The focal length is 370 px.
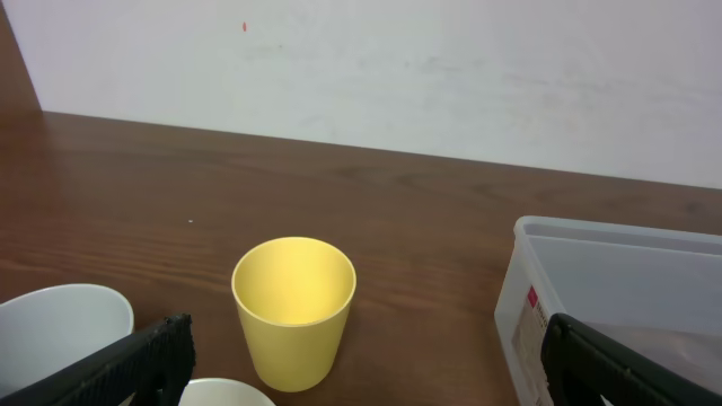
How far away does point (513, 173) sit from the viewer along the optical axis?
590 millimetres

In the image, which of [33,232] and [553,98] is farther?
[553,98]

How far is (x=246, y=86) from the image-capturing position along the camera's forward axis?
1.851ft

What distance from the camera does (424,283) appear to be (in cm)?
35.1

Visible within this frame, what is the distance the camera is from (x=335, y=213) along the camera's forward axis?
0.437 metres

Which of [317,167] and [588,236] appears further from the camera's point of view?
[317,167]

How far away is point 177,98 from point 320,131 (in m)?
0.234

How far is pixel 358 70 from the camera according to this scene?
541 millimetres

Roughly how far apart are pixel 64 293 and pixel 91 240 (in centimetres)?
18.5

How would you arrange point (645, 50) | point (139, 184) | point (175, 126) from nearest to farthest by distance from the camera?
1. point (139, 184)
2. point (645, 50)
3. point (175, 126)

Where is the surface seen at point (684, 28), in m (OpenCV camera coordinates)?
(0.433, -0.236, 0.490)

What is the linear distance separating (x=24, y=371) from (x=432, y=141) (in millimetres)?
531

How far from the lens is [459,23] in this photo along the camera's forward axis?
501 millimetres

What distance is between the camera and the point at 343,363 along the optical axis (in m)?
0.270

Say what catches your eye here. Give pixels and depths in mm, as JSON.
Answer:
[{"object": "yellow cup", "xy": [292, 310], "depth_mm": 278}, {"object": "white cup", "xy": [56, 337], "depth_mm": 203}]

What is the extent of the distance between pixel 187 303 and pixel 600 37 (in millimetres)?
600

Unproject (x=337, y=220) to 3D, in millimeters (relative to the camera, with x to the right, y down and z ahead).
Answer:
(-30, 19, 426)

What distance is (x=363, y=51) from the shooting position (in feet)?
1.728
